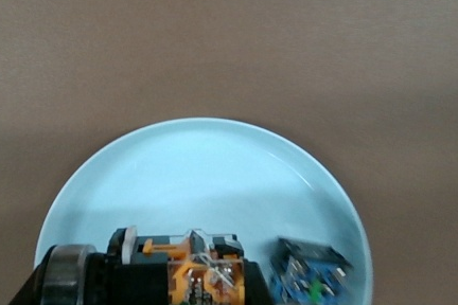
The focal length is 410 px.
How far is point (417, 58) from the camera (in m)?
0.220
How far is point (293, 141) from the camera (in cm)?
22.7
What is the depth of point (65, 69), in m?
0.227
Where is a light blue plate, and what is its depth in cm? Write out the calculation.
Location: (212, 175)
Edges: (69, 179), (366, 237)
Size in pixels = √((366 - 69)² + (237 - 179)²) = 303 px
True size ≈ 15.8 cm
Distance = focal length · true size / size in pixels = 410 · 15.8 / 303 = 21.4 cm
